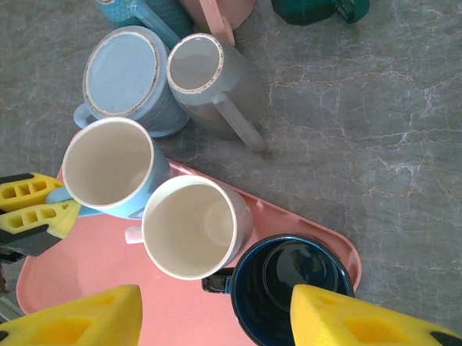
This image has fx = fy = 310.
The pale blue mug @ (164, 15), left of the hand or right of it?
Left

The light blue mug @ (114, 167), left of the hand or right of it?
Left

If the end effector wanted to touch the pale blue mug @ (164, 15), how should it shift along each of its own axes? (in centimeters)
5 cm left, 9 cm up, 30 cm forward

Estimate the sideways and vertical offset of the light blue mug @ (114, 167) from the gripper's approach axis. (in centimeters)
10 cm left, 4 cm down

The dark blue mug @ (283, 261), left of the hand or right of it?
Right

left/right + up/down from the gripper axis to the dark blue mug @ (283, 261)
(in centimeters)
6 cm right, 12 cm down

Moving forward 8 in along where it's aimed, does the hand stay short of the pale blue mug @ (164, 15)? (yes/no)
Yes

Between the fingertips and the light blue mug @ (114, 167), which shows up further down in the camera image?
The fingertips

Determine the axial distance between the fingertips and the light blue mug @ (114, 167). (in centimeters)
About 21 cm

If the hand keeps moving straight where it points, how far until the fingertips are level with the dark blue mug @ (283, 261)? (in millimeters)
About 165 mm

